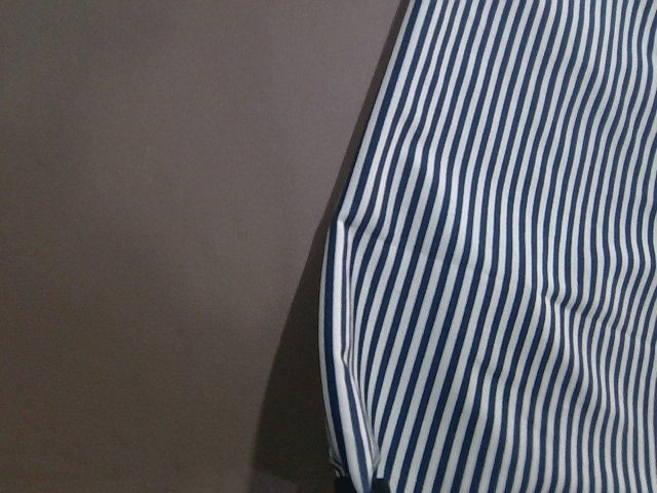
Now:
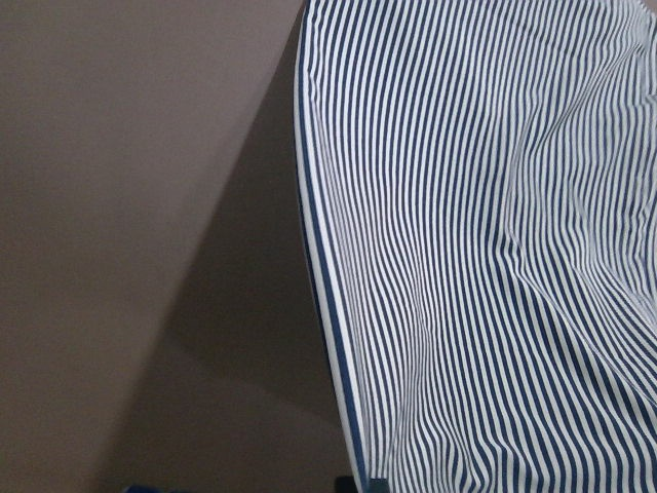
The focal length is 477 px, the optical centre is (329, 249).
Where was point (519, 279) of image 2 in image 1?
out of view
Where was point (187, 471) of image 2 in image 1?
out of view
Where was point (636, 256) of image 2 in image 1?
out of view
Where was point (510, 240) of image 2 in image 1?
out of view
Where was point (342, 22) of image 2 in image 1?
out of view
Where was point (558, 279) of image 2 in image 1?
out of view
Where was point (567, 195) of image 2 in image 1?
out of view
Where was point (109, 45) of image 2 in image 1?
out of view
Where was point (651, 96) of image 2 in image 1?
out of view
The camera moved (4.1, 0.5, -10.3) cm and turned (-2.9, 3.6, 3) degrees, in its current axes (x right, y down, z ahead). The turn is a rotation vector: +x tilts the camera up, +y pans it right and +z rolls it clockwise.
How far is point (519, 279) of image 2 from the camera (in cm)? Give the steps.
Match in image 1: out of view, so can't triangulate
Estimated depth ≈ 32.0 cm
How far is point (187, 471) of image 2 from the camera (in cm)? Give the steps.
Match in image 1: out of view, so can't triangulate
Estimated depth ≈ 26.6 cm
